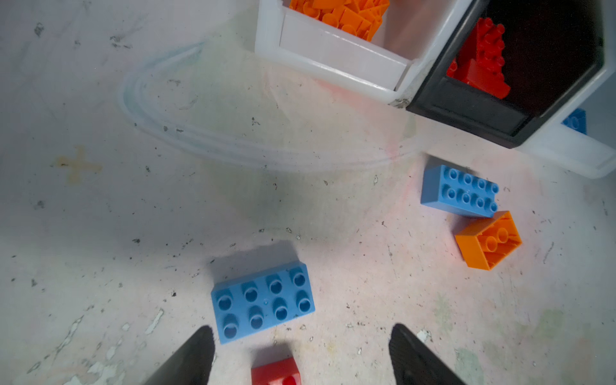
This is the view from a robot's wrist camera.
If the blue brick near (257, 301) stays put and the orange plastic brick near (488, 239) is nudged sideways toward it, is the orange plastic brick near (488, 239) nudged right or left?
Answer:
Left
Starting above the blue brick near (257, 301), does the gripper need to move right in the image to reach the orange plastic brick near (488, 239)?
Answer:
Yes
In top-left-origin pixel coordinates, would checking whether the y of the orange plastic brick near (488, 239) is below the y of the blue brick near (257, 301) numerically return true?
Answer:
Yes
